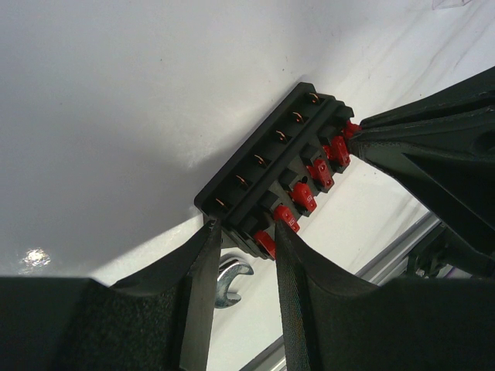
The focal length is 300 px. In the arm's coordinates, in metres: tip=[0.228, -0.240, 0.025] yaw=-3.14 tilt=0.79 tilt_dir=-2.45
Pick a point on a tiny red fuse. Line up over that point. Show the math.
Tiny red fuse: at (261, 237)
Where the gripper would land: (235, 223)
Gap right in the image: about 0.003 m
Gap up in the image: about -0.001 m
Image right, in the arm's axes = (cos(yaw), sin(yaw)) = (cos(-3.14), sin(-3.14)) = (-1.000, -0.002)
Image up, in the arm's axes = (-sin(yaw), cos(yaw)) = (0.002, -1.000)
Move = gap right * image right + gap up * image up = 0.003 * (-1.000, -0.002) + (-0.001) * (0.002, -1.000) = (-0.003, 0.001) m
New position = tip + move = (0.228, -0.240) + (-0.003, 0.001) = (0.225, -0.239) m
Length of the move = sqrt((-0.003)^2 + 0.001^2) = 0.003 m
Lined up already (within 0.02 m)? 0.003 < 0.02, so yes
